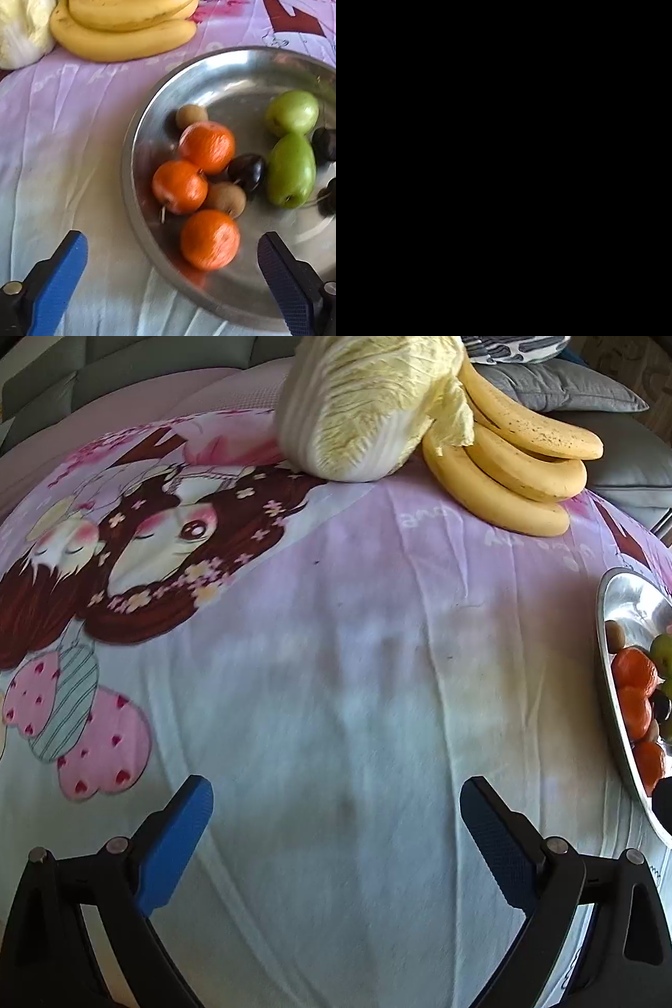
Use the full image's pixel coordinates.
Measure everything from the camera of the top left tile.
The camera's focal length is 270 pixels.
(1) From where this photo was taken, how far away is the dark cherry at <246, 174>? Round it.
Solution: Around 17 centimeters.
(2) From where this photo was taken, how far away is the bananas at <130, 2>? Round it.
Solution: Around 24 centimeters.
(3) Could a parallel gripper set to 5 centimeters close around the dark cherry at <246, 174>? Reply YES or NO.
Solution: YES.
